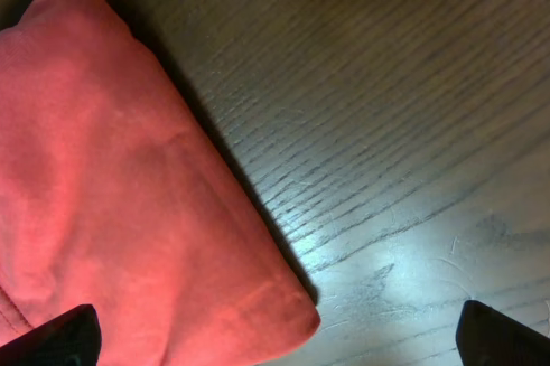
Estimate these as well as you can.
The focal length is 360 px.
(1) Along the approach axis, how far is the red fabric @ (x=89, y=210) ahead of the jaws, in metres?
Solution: 0.094
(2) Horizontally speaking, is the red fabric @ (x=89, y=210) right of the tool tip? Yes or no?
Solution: No
